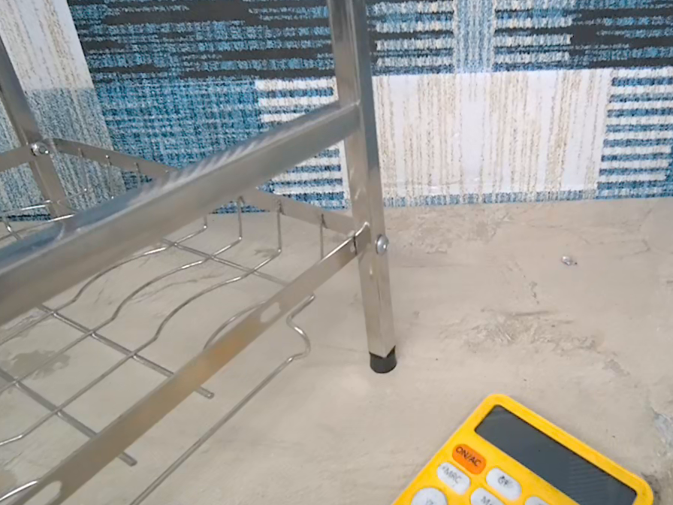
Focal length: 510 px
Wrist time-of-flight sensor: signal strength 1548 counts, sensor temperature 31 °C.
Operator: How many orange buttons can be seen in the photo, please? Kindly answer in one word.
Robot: One
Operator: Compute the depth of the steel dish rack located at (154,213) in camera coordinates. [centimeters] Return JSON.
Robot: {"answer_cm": 16.0}
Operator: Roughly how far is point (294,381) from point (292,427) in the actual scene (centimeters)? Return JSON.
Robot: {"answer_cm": 3.3}
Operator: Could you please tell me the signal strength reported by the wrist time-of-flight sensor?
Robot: The reported signal strength is 1548 counts.
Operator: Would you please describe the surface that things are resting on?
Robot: They are resting on a worn, beige-grey surface that looks like bare concrete.
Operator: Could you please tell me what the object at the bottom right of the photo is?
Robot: It is a yellow calculator with a dark screen.
